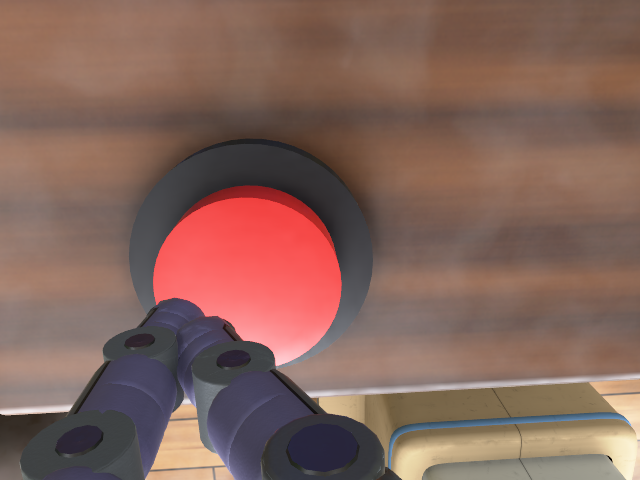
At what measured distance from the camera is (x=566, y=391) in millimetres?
750

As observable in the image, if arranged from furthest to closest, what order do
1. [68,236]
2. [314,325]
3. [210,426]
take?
[68,236]
[314,325]
[210,426]

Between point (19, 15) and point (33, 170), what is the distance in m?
0.065

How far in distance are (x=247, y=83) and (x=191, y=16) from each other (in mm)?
35

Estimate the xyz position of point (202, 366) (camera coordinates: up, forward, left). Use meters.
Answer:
(-0.026, 0.105, 0.024)

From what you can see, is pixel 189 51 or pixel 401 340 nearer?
pixel 189 51

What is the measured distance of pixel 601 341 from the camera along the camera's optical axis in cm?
27.7

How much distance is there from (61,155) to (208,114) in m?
0.069

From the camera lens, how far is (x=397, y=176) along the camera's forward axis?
0.795 ft

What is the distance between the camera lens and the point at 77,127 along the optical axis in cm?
22.7

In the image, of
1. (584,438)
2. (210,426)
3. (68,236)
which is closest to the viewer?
(210,426)

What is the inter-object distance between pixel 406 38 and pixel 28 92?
0.543 ft

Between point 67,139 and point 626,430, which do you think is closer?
point 67,139

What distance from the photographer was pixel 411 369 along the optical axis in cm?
27.6

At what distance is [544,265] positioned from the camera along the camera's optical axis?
26.1 centimetres

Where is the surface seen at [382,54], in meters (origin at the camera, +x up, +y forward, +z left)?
(0.081, 0.225, -0.027)

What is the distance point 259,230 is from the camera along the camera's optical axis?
0.647 ft

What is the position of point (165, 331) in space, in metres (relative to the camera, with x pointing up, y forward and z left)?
(-0.022, 0.121, 0.037)

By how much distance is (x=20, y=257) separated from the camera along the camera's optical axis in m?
0.245

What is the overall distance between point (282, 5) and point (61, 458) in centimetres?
19.2

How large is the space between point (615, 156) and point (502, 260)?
72 mm

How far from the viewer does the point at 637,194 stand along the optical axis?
252 millimetres

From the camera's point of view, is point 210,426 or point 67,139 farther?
point 67,139
